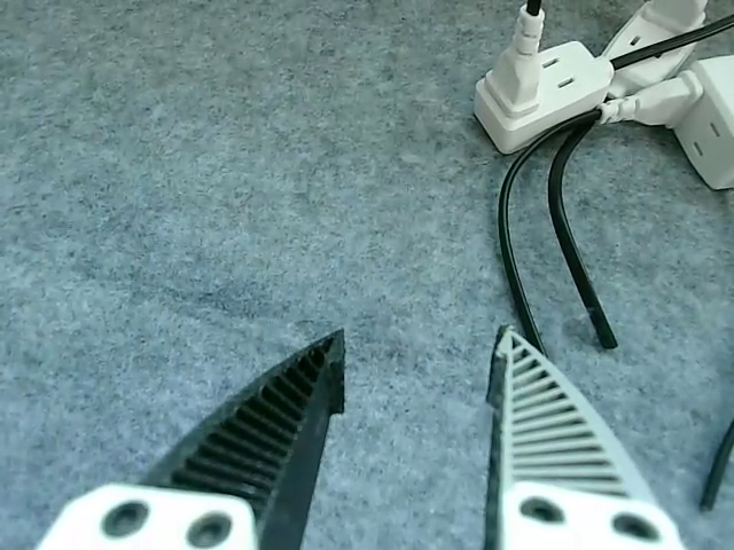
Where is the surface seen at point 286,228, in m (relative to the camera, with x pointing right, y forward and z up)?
(-0.034, 0.212, 0.020)

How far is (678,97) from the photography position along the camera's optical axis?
21.0 cm

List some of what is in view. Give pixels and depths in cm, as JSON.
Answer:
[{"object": "seated plug", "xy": [524, 39], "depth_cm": 18.6}, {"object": "neighbour socket", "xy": [717, 127], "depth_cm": 20.2}]

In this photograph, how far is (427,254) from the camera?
8.13 inches

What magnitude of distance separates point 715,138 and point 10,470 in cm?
28.1

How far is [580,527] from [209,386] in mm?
137

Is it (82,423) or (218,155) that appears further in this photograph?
(218,155)

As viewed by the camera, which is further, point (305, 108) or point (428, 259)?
point (305, 108)

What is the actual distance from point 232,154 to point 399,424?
138 millimetres

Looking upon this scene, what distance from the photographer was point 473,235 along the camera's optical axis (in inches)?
8.31

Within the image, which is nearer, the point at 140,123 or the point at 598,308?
the point at 598,308

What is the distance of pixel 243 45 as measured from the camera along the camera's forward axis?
0.869ft

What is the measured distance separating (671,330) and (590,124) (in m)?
0.090

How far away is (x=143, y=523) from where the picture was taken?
7.2 cm

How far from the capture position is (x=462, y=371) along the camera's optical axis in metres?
0.183

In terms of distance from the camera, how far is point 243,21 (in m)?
0.274

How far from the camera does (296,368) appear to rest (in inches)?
4.53

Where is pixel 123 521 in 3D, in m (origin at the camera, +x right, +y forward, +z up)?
(-0.034, 0.072, -0.034)
